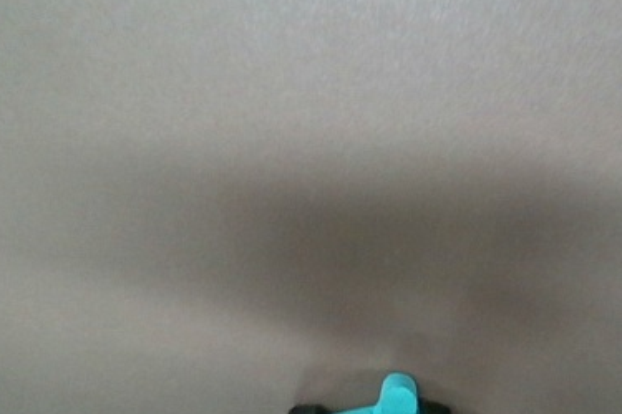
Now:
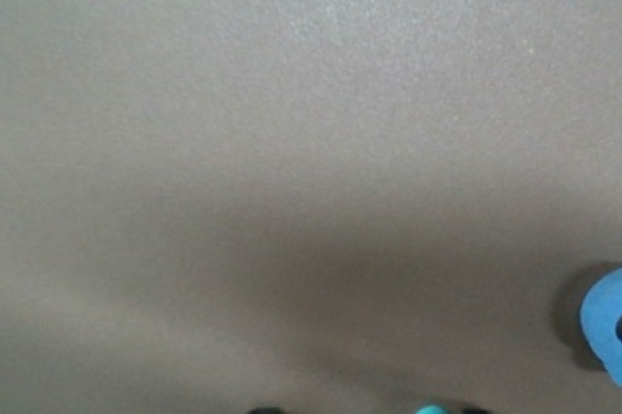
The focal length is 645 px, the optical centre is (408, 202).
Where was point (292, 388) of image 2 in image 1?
[577, 298]
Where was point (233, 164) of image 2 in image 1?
[515, 68]
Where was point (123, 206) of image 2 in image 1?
[401, 121]
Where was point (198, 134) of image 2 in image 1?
[478, 39]
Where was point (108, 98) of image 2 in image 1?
[383, 7]
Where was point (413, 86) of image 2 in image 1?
out of view
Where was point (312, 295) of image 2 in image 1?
[598, 199]
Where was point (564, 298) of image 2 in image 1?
out of view
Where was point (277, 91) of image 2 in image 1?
out of view
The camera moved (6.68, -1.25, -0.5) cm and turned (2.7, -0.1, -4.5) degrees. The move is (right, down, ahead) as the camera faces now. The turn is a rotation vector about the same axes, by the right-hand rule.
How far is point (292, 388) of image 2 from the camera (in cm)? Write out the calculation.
Same point in image 1: (577, 298)
Lens distortion: small
Corrected for the turn = (577, 298) rotated by (-2.7, 0.1, 4.5) degrees = (570, 343)
Disparity in x = 570 − 292 = 278 px
Pixels from centre = 570 − 408 = 162 px
Depth = (focal length × move right − pixels from centre × move ahead) ÷ disparity = (645 × 6.68 − 162 × (-0.5)) ÷ 278 = (4308.6 − (-81)) ÷ 278 = 4389.6 ÷ 278 = 15.8 cm
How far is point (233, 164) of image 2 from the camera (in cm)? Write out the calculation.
Same point in image 1: (515, 68)
Lens distortion: small
Corrected for the turn = (515, 68) rotated by (-2.7, 0.1, 4.5) degrees = (524, 108)
Disparity in x = 524 − 233 = 291 px
Pixels from centre = 524 − 408 = 116 px
Depth = (focal length × move right − pixels from centre × move ahead) ÷ disparity = (645 × 6.68 − 116 × (-0.5)) ÷ 291 = (4308.6 − (-58)) ÷ 291 = 4366.6 ÷ 291 = 15.0 cm
